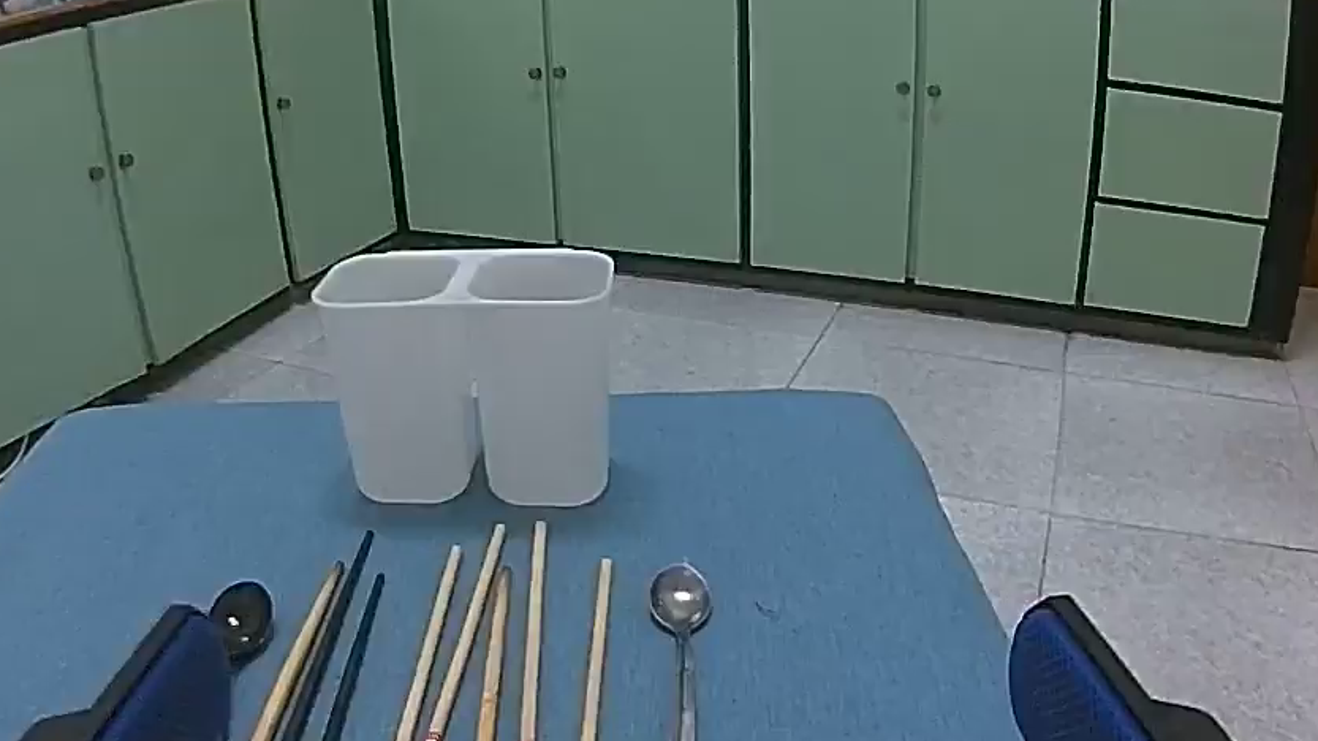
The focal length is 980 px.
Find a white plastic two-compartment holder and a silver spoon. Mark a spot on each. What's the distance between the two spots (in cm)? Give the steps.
White plastic two-compartment holder: at (456, 355), depth ≈ 48.2 cm
Silver spoon: at (676, 597), depth ≈ 42.5 cm
Gap in the image plane ≈ 15.1 cm
Depth gap = 48.2 − 42.5 = 5.7 cm
Distance = √(gap in the image plane² + depth gap²) = √(15.1² + 5.7²) = 16.1 cm
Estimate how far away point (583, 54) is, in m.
2.097
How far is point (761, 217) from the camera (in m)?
2.071
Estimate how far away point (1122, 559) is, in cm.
118.9
